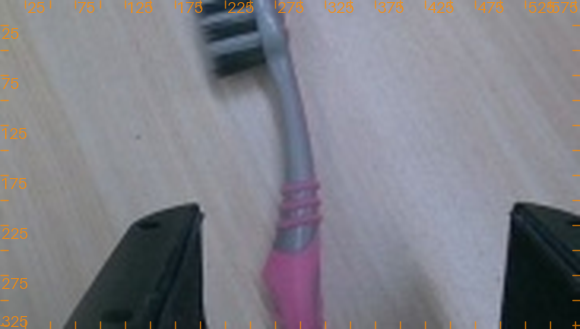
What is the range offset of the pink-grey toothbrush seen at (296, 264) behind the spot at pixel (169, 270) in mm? around 54 mm
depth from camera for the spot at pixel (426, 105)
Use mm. around 149 mm
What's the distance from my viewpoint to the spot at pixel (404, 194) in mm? around 144 mm
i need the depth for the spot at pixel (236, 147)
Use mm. around 148 mm
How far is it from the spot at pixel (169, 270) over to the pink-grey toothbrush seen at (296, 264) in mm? around 57 mm
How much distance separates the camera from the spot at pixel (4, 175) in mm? around 147 mm
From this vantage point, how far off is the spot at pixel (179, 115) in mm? around 150 mm
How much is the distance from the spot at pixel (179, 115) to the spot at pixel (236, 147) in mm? around 14 mm
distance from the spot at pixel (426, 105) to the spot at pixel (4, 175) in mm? around 91 mm
